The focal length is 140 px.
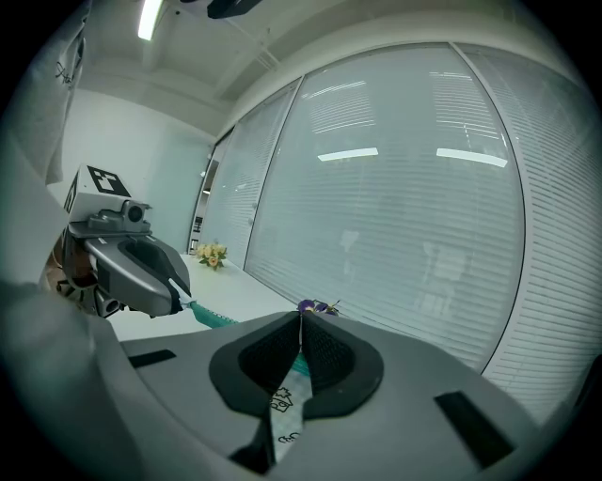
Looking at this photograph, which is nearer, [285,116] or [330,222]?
[330,222]

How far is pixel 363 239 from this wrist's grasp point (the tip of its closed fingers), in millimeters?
383

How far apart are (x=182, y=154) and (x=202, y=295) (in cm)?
253.5

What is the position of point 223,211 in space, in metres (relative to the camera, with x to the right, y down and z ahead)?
(-0.656, -0.243, 1.083)

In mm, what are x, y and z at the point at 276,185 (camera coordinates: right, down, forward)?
(-138, -292, 712)

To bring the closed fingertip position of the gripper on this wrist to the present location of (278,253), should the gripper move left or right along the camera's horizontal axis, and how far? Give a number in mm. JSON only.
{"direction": "left", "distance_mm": 100}

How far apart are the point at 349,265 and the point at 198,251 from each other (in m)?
0.686

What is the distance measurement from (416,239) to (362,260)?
0.170m

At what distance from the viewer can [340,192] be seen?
0.493 meters

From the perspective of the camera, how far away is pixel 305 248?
557mm

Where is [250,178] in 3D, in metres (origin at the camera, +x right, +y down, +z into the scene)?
(-0.347, -0.418, 0.880)

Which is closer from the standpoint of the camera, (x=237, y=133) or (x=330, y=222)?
(x=330, y=222)

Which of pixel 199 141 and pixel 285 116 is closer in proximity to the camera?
pixel 285 116

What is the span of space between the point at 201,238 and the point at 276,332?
171.1 centimetres

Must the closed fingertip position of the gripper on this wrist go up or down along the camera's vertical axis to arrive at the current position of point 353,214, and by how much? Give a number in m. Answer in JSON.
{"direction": "up", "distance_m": 0.141}

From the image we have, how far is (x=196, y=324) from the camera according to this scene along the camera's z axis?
10.29 inches

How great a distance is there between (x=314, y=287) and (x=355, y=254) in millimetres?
195

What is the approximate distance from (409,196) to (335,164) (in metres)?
0.301

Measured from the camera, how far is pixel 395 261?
363 mm

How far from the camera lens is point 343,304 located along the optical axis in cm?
43.9

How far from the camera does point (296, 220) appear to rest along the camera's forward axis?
0.599 metres

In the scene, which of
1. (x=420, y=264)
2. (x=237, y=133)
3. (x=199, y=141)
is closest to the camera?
(x=420, y=264)

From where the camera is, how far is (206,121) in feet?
5.708

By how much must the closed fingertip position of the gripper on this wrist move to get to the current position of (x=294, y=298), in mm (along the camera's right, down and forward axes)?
(-23, 180, 447)

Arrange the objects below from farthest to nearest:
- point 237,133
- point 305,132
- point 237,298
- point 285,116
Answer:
point 237,133 → point 285,116 → point 305,132 → point 237,298

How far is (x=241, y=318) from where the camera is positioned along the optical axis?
35.4 centimetres

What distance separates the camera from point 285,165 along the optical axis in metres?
0.692
